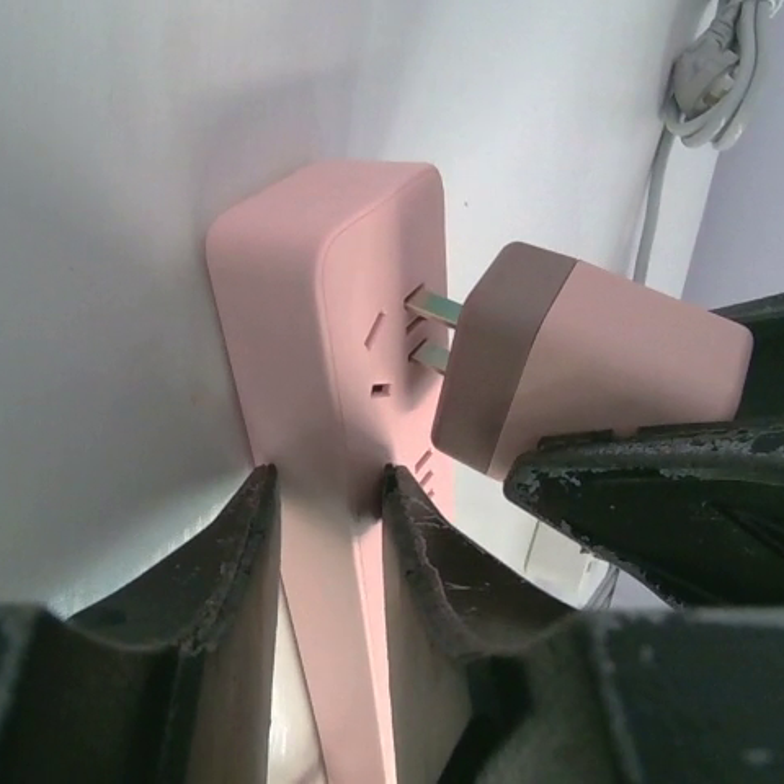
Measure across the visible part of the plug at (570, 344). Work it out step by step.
Actual size ≈ 4.6 cm
Edge pixels: (444, 378), (703, 309)
Apparent size = √((703 − 444)² + (378 − 309)²) = 268 px
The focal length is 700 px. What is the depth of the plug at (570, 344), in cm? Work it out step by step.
Depth = focal length × actual size ÷ apparent size = 700 × 4.6 ÷ 268 = 12.0 cm
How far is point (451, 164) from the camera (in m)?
0.195
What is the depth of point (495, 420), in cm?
12.8
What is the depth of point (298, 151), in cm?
13.9
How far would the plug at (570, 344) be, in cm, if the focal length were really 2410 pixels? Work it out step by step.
Depth = focal length × actual size ÷ apparent size = 2410 × 4.6 ÷ 268 = 41.4 cm
